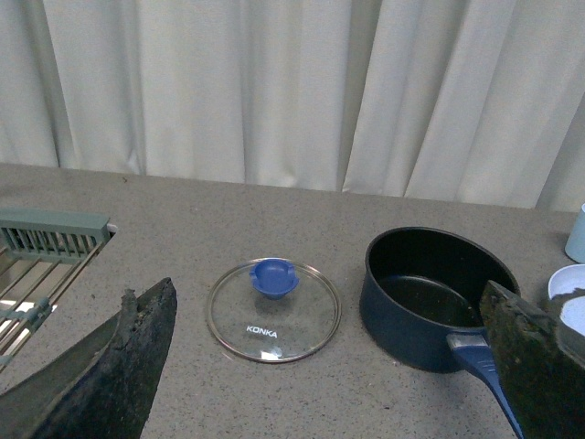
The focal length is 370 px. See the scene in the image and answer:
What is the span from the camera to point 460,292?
48.9cm

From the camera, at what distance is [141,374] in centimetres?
8.0

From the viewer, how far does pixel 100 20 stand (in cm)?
59.0

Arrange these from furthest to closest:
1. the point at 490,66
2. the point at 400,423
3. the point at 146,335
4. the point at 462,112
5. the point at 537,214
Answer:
the point at 537,214
the point at 462,112
the point at 490,66
the point at 400,423
the point at 146,335

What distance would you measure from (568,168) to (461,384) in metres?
0.537

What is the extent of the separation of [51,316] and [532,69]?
2.571 feet

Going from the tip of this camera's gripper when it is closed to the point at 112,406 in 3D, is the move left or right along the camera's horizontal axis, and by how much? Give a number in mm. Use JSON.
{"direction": "left", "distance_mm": 45}

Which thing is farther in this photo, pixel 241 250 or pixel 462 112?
pixel 462 112

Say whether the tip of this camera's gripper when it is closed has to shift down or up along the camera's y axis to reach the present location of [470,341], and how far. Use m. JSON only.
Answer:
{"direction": "down", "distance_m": 0.092}

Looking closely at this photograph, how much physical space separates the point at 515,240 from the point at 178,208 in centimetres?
59.5

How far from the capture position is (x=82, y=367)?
6.6 cm

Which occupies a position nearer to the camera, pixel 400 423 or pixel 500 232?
pixel 400 423

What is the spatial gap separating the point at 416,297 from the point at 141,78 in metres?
0.580

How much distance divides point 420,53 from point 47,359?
0.666 m

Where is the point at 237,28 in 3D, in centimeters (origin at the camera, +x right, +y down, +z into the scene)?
(-8.8, -31.6, 58.2)

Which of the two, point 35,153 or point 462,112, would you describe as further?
point 35,153

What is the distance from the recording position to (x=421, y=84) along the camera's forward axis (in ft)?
2.028

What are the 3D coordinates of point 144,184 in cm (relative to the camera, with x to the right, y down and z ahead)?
(-28.9, -8.1, 71.4)

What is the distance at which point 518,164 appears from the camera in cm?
67.1

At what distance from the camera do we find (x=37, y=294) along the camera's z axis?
1.735 feet

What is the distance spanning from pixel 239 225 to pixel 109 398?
0.548 m

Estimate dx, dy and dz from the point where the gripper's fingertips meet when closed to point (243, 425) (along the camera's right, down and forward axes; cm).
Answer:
(-5.5, 16.9, 23.7)

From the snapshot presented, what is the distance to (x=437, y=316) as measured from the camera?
464mm

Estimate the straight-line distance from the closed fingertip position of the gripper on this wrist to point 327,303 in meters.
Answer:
0.385

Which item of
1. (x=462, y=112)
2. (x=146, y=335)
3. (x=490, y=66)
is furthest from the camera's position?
(x=462, y=112)

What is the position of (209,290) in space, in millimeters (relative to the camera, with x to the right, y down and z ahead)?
(-108, 85, 478)

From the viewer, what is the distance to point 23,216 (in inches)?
23.33
